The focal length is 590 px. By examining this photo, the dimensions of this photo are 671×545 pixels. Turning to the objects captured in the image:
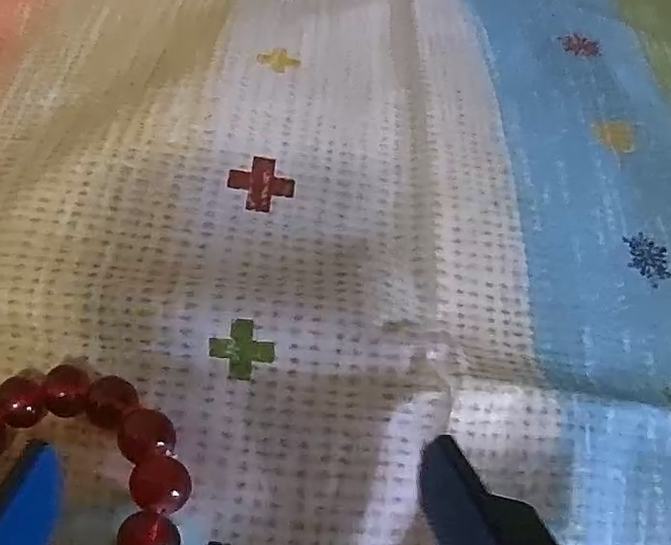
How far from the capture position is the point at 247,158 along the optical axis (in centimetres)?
17.9

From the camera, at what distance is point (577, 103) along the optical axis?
0.228 metres

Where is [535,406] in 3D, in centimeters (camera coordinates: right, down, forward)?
(5.3, 3.4, 14.5)

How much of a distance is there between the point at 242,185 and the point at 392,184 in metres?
0.047

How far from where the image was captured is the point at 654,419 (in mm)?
154

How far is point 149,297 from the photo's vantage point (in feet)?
0.488

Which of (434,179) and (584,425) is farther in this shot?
(434,179)

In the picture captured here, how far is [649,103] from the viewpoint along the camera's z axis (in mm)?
246

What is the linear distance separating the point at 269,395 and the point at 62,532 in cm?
6.1

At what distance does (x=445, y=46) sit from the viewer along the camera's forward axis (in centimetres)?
23.0

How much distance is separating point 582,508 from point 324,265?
0.097 m

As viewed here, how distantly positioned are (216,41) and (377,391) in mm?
146

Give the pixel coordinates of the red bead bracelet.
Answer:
(148,491)

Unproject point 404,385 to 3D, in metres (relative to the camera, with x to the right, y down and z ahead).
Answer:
(0.018, 0.028, 0.145)

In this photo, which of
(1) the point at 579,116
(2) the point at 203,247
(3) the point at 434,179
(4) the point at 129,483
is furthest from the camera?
(1) the point at 579,116

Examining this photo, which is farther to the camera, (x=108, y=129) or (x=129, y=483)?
(x=108, y=129)

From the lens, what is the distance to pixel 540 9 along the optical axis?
0.268m

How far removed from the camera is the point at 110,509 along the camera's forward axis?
4.80 inches
